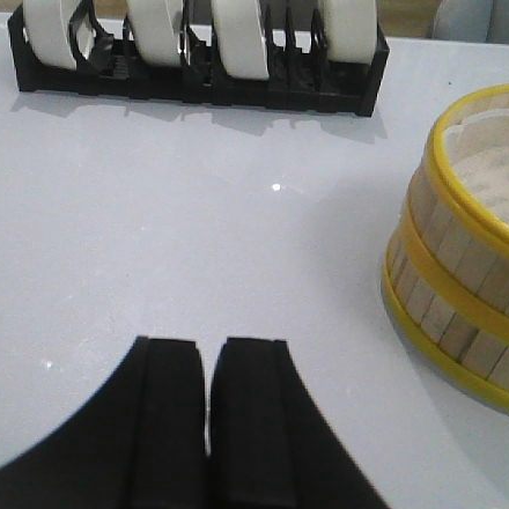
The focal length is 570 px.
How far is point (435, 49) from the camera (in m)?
0.805
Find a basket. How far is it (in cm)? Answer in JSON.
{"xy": [481, 265], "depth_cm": 33.3}
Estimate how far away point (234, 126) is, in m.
0.626
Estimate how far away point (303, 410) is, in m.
0.093
